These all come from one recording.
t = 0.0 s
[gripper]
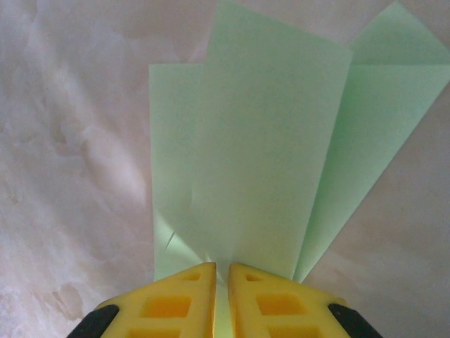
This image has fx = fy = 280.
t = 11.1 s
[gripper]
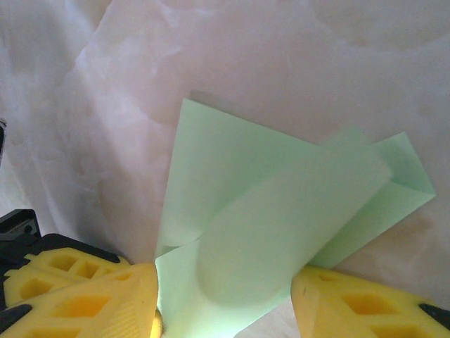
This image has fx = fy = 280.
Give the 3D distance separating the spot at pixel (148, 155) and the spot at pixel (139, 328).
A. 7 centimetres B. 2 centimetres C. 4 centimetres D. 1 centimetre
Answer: A
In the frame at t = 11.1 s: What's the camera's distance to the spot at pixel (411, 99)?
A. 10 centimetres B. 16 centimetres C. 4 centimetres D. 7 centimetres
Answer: D
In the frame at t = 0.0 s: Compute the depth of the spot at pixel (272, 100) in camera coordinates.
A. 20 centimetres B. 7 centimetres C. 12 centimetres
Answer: B
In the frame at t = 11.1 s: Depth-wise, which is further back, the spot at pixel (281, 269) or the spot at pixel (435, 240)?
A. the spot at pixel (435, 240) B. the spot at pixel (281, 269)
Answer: B
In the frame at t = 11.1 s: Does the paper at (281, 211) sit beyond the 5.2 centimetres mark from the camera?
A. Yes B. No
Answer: A
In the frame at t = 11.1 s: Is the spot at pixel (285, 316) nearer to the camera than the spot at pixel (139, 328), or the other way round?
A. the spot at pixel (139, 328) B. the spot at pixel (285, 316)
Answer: A
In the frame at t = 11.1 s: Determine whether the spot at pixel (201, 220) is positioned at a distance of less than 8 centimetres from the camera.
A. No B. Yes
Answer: A
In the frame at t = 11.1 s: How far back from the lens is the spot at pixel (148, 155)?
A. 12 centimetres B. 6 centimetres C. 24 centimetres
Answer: A
